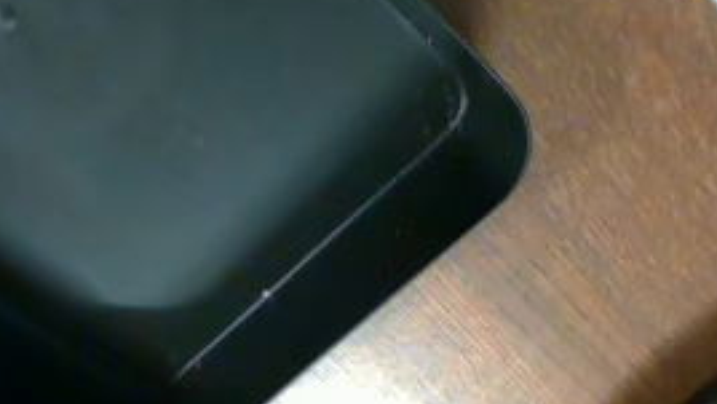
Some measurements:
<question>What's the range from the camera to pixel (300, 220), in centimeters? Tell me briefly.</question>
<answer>Around 30.5 centimeters.</answer>
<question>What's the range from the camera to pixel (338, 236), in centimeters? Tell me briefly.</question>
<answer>Around 30.8 centimeters.</answer>
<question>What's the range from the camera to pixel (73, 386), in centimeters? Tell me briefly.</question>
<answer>Around 31.5 centimeters.</answer>
